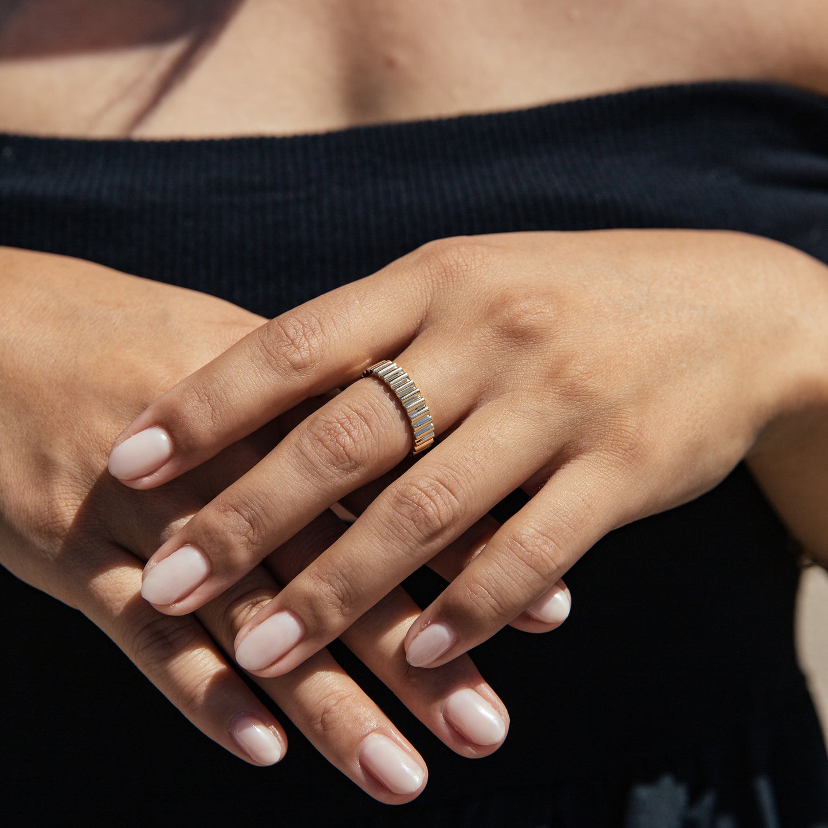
How long does the gold ring measure from end to end? Answer: Approximately 1.9 centimetres
Tell me the distance from the viewpoint to the gold ring. Answer: Approximately 20.0 centimetres
What's the gold ring's width? Answer: Approximately 0.4 centimetres
